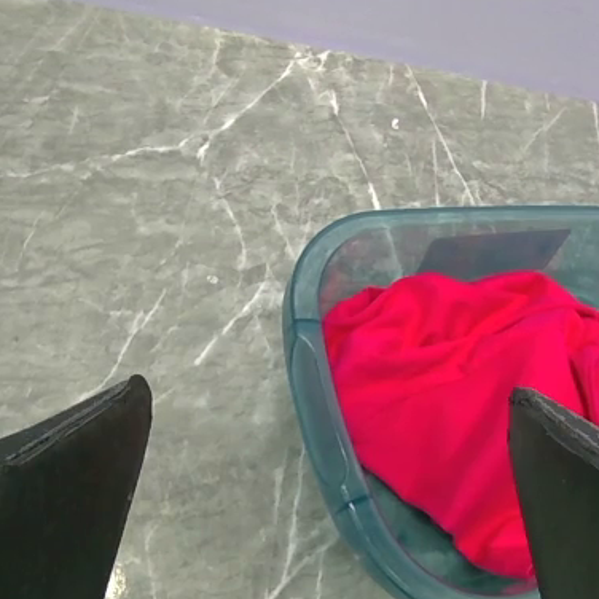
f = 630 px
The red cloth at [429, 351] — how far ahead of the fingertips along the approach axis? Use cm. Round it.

About 17 cm.

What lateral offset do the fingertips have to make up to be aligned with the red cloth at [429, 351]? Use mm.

Right by 56 mm.

